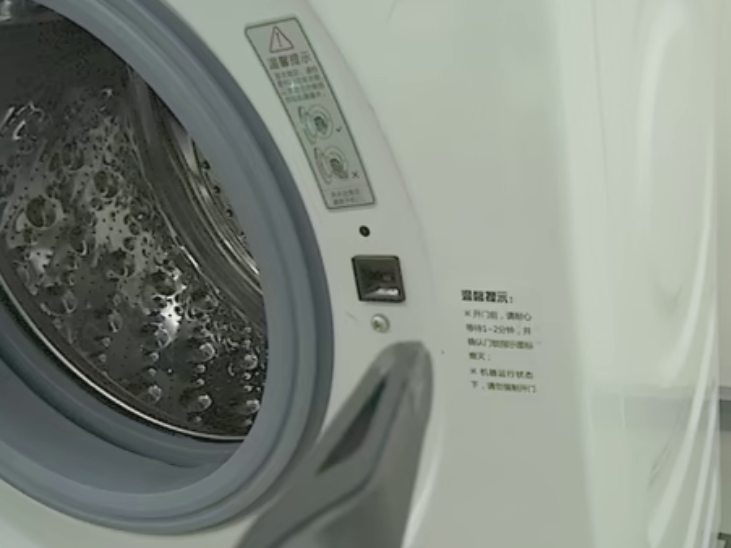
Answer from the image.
Distance to the spot at pixel (710, 91) exceeds distance to the spot at pixel (368, 467) by how much? No need to be exact. Answer in a sentence.
The spot at pixel (710, 91) is 0.47 m farther back.
What's the camera depth reading for the spot at pixel (76, 342)? No need to be exact. Tell me briefly.
Depth: 0.61 m.
How far back from the lens is the spot at pixel (34, 218)? No need to be exact. Tell me briefly.
Looks like 0.63 m.
Work out how much farther the spot at pixel (222, 253) lies from the camera than the spot at pixel (709, 258) does. No need to be exact. Tell me briefly.
About 0.15 m.
Give the depth of the spot at pixel (221, 458) relative to the camera. No need to be exact. Tell me briefly.
Maybe 0.52 m.
